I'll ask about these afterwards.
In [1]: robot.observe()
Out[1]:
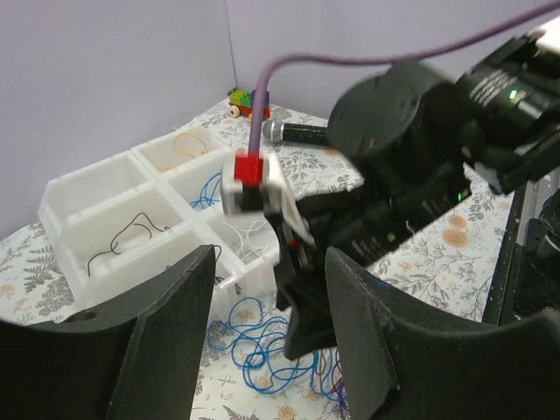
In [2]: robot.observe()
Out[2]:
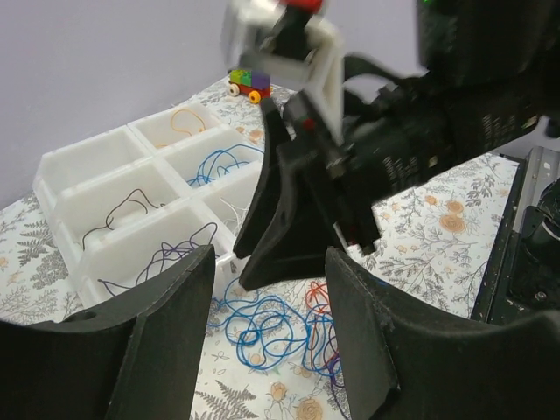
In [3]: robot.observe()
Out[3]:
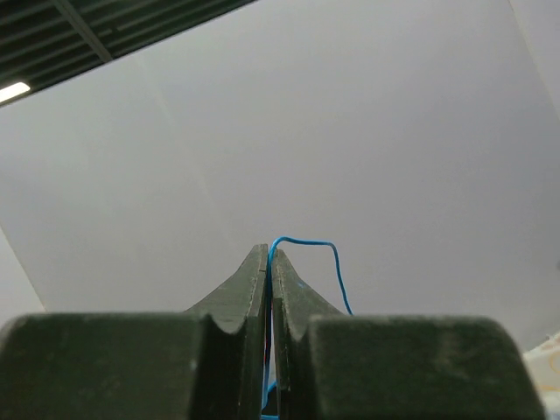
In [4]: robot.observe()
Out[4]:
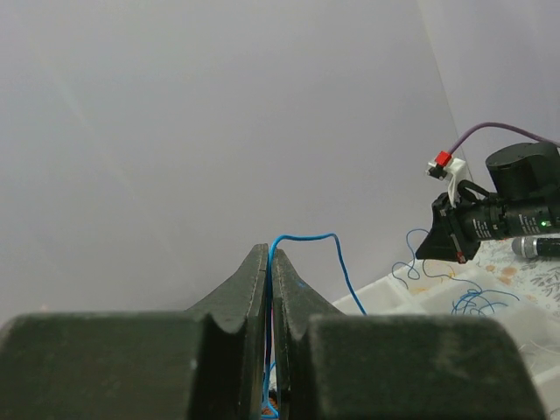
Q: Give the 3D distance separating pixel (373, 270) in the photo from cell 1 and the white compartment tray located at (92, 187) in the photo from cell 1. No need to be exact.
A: 50 cm.
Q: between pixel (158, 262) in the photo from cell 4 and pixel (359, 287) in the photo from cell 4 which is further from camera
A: Pixel (359, 287) in the photo from cell 4.
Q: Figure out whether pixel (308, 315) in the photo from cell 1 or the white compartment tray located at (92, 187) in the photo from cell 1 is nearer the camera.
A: Pixel (308, 315) in the photo from cell 1.
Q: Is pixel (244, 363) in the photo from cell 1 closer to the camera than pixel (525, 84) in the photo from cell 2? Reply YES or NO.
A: NO.
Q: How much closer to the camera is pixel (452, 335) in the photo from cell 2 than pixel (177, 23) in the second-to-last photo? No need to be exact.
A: 255 cm.
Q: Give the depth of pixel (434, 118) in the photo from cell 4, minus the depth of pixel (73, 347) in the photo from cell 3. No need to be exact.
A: 89 cm.
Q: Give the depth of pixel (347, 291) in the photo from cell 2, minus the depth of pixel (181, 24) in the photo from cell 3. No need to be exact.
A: -249 cm.
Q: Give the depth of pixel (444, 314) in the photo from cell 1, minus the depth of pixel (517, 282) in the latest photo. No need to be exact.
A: -62 cm.
